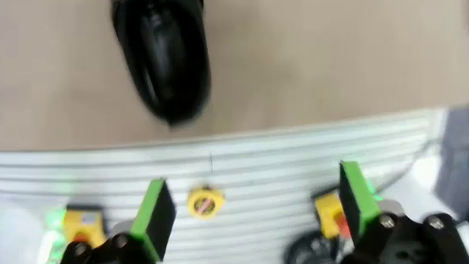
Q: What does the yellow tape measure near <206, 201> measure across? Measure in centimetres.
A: 6.2 centimetres
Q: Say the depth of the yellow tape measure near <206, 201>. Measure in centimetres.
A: 52.1 centimetres
